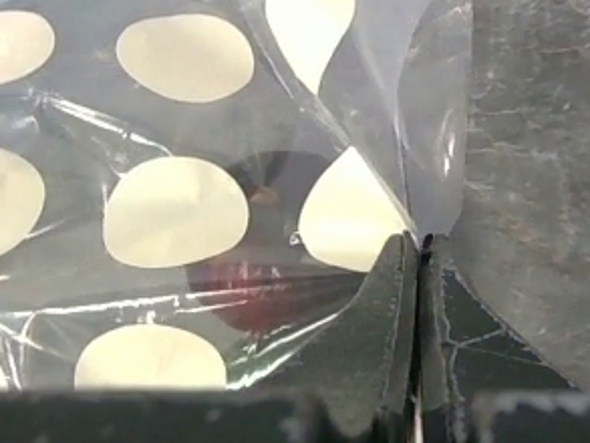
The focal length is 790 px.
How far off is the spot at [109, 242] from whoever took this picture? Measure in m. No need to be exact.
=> approximately 0.18 m
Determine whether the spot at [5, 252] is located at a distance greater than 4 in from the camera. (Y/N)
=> Y
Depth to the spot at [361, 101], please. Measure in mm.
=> approximately 176 mm
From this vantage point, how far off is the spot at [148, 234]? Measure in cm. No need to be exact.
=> approximately 18 cm
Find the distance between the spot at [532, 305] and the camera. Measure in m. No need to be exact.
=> approximately 0.23 m
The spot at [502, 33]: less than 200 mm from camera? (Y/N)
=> N
